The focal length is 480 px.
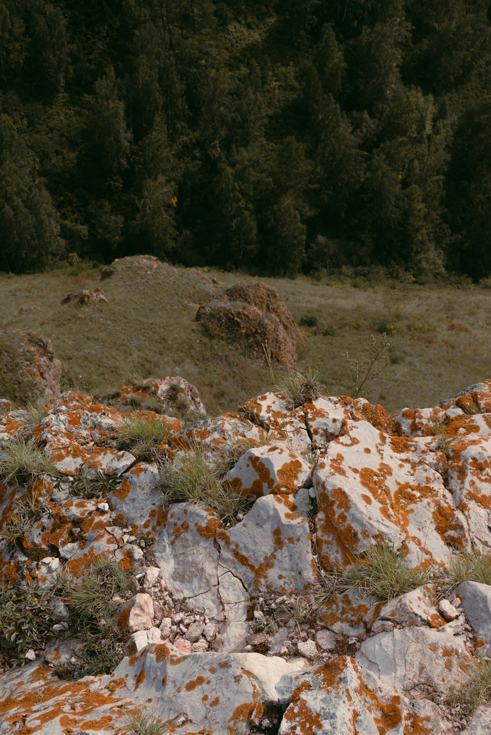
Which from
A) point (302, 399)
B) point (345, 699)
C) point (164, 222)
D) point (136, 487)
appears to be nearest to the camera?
point (345, 699)

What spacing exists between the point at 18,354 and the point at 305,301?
781 inches

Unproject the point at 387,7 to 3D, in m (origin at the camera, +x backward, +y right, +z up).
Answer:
(-57.22, 16.88, 42.82)

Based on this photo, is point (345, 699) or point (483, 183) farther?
point (483, 183)

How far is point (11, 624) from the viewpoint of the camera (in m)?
3.01

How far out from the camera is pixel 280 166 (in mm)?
44156

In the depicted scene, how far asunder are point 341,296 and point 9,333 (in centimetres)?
2418

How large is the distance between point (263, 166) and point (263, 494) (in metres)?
47.9

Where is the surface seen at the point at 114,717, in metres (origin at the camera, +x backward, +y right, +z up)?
(-2.29, -0.62, -1.66)

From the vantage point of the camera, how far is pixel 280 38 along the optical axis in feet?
195

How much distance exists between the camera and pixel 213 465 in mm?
3836

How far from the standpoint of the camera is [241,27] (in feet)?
195

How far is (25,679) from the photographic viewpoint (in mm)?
2762

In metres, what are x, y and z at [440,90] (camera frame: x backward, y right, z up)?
(-58.81, 23.82, 33.83)

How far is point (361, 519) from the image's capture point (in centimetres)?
318

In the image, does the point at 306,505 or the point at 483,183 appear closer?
the point at 306,505

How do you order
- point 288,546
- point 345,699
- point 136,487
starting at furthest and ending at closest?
point 136,487, point 288,546, point 345,699

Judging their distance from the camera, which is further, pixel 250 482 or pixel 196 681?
pixel 250 482

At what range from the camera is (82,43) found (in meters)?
54.0

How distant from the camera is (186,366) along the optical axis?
1942 centimetres

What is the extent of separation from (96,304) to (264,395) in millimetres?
19529

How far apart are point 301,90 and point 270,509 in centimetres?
6096

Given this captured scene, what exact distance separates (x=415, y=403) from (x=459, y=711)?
1640 cm
